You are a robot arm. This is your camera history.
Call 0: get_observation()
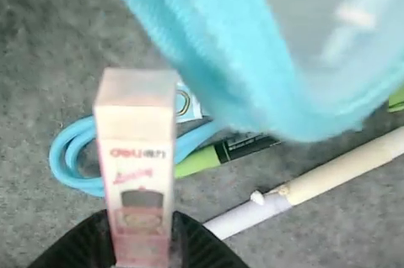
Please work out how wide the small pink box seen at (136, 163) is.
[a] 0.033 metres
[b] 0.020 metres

[b]

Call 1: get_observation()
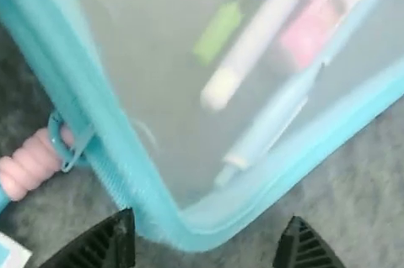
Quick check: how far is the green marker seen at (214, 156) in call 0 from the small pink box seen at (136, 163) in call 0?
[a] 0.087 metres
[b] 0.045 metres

[a]

